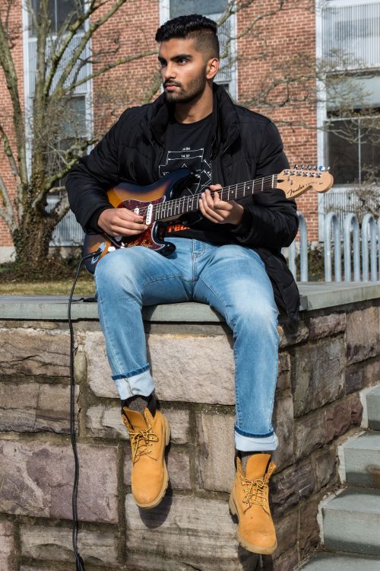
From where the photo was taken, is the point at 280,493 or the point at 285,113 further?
the point at 285,113

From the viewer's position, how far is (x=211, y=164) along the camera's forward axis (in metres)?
3.58

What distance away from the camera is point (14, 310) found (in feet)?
12.2

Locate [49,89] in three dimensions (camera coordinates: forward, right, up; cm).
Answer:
(1614, -282, 391)

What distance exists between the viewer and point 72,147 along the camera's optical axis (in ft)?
49.9

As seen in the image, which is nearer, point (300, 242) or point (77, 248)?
point (300, 242)

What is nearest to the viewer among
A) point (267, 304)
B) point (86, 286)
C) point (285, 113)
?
point (267, 304)

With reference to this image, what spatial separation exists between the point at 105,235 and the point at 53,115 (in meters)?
12.3

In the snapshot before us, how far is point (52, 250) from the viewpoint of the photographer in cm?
1952

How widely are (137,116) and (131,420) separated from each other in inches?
56.8

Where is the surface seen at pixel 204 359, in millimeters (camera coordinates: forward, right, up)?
(3275, 60, -301)

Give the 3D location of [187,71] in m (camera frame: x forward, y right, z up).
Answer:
(3.63, -0.01, 0.96)

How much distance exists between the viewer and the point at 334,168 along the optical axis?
17922 mm

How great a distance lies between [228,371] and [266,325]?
0.29 meters

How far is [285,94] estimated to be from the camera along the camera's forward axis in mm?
17484

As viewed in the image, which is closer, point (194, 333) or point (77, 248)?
point (194, 333)

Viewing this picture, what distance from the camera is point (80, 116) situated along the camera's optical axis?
1572 centimetres

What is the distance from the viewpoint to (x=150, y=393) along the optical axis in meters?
3.21

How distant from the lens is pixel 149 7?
61.5 feet

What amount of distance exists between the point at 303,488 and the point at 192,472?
65 cm

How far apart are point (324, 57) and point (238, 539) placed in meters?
15.6

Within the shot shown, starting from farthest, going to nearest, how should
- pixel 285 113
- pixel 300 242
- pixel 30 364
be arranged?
1. pixel 285 113
2. pixel 300 242
3. pixel 30 364

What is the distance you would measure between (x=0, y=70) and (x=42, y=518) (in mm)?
18389
